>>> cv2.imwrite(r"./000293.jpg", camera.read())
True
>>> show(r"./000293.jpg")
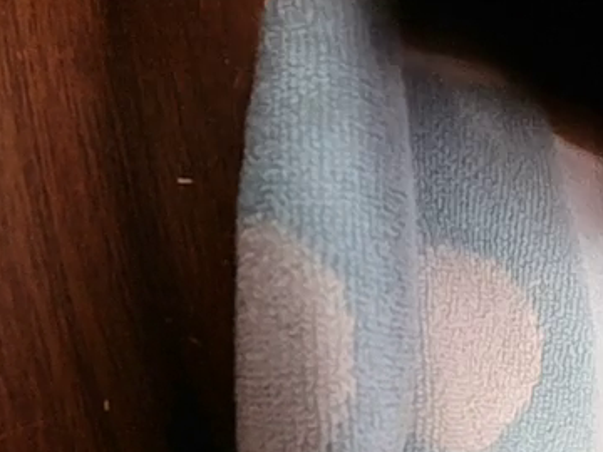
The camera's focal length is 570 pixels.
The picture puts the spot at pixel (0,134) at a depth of 8 cm.
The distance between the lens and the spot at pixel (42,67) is 9 cm.
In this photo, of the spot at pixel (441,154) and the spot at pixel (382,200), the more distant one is the spot at pixel (441,154).
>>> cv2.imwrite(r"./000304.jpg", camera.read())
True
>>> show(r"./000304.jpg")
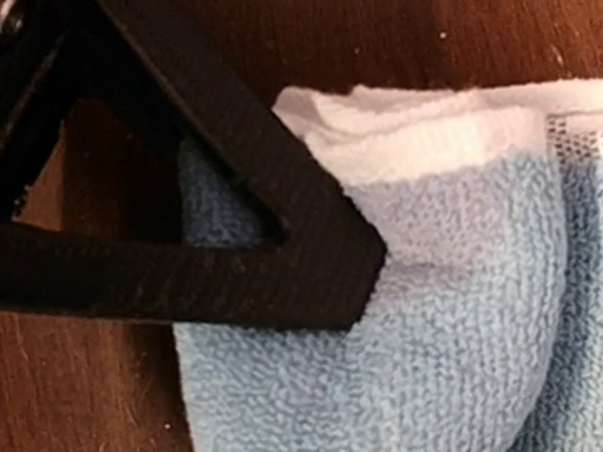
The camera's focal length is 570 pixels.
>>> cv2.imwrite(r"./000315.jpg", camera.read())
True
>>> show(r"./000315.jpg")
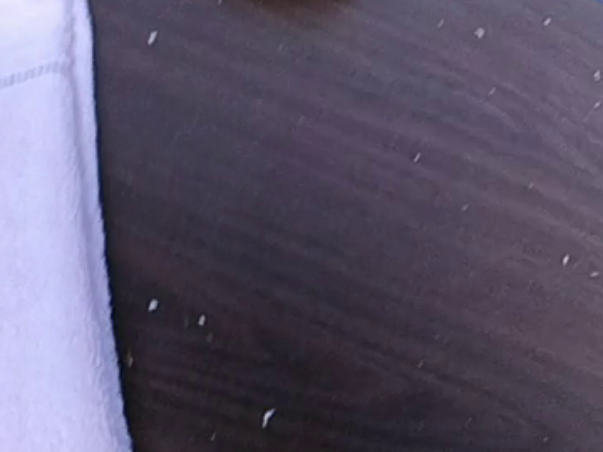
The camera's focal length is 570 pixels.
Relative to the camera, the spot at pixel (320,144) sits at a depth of 29 cm.
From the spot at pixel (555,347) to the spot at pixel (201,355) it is 19 cm.
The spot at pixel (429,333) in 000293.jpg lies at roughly 11 cm from the camera.
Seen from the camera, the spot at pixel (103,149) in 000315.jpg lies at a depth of 26 cm.
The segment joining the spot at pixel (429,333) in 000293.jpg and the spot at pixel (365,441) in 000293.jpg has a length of 4 cm.
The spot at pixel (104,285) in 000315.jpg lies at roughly 22 cm from the camera.
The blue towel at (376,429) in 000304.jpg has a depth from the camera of 7 cm.
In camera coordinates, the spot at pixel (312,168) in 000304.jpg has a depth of 8 cm.
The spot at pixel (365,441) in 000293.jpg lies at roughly 8 cm from the camera.
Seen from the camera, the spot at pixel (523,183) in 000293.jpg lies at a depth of 13 cm.
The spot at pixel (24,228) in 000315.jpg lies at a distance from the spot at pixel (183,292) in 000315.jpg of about 7 cm.
